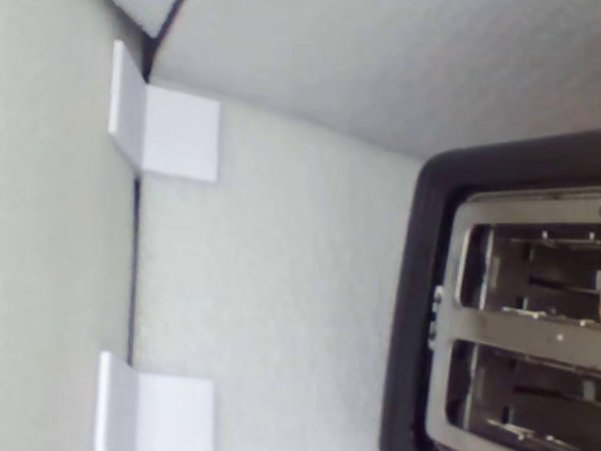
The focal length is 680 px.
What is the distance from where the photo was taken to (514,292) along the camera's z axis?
0.436 metres

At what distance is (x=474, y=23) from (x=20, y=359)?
0.372 meters

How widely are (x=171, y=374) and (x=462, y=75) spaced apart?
1.049ft

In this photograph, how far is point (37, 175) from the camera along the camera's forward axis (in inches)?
14.90

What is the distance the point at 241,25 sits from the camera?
49.6 cm

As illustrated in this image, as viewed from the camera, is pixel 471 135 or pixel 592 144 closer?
pixel 592 144

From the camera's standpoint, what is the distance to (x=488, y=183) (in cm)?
43.6

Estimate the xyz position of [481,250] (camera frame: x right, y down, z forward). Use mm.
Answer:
(116, 16, 441)

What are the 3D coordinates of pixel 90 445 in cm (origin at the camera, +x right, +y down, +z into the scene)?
(-12.2, 12.7, 38.4)

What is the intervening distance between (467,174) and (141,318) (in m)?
0.244

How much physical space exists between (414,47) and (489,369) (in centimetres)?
24.1

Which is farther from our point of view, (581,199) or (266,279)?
(266,279)

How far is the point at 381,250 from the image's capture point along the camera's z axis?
59.5 cm

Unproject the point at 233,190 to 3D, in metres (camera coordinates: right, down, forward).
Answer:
(-0.054, -0.028, 0.546)

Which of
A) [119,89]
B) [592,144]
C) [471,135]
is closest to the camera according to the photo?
[592,144]

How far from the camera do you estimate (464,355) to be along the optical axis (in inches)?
16.96

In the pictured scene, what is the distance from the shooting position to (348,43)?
51.4 cm

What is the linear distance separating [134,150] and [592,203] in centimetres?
30.4

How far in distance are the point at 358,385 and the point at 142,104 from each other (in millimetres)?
276

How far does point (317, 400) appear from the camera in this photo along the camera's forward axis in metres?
0.514

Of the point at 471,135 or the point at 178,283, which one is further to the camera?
the point at 471,135

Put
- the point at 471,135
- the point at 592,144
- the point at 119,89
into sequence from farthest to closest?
the point at 471,135
the point at 119,89
the point at 592,144

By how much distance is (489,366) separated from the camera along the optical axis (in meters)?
0.432
